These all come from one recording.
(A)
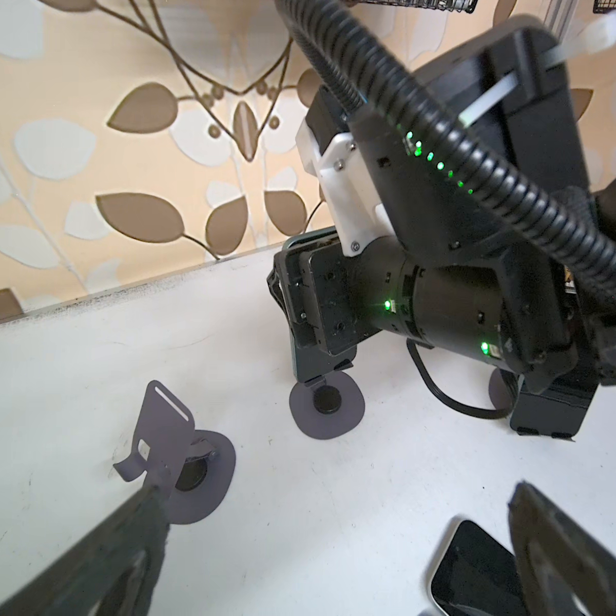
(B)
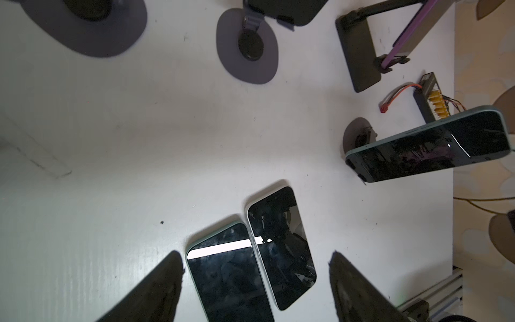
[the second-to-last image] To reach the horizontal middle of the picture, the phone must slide left.
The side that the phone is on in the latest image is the right.
